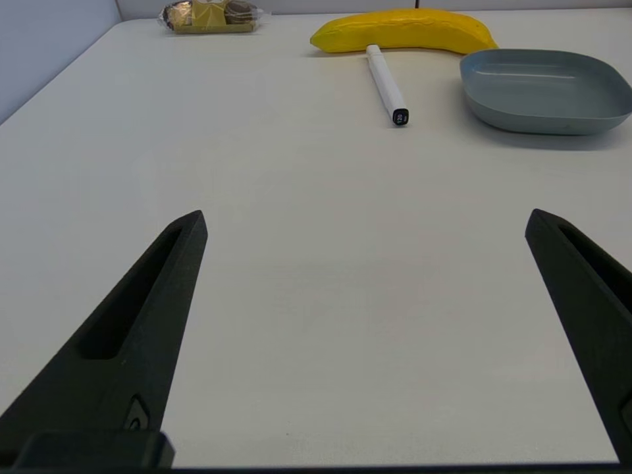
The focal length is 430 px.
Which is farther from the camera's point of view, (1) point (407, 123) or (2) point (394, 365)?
(1) point (407, 123)

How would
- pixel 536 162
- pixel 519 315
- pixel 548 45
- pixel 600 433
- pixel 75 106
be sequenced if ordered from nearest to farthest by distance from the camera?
1. pixel 600 433
2. pixel 519 315
3. pixel 536 162
4. pixel 75 106
5. pixel 548 45

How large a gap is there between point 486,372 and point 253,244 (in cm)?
14.9

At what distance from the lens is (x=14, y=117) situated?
0.405 metres

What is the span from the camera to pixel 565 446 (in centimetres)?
16.0

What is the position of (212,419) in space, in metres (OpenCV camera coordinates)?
(-0.044, 0.078, 0.182)

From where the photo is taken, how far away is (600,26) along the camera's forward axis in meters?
0.513

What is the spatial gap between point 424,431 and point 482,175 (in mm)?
194

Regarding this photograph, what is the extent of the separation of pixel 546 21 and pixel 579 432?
0.548 m

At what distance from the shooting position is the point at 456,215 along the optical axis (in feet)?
0.883

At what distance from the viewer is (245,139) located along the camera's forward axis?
35.3 centimetres

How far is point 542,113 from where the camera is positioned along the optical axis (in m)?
0.353

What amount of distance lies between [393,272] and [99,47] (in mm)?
497

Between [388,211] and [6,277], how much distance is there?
9.19 inches

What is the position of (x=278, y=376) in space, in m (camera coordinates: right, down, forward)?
(-0.017, 0.064, 0.195)

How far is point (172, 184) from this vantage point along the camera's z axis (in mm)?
316

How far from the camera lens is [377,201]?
28.6 centimetres

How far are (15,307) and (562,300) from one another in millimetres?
265

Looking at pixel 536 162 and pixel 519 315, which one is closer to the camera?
pixel 519 315

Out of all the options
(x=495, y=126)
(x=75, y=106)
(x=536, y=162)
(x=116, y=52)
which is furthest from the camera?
(x=116, y=52)

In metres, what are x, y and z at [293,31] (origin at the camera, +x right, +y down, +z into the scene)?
(-0.028, -0.259, 0.541)

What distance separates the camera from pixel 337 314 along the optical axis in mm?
219
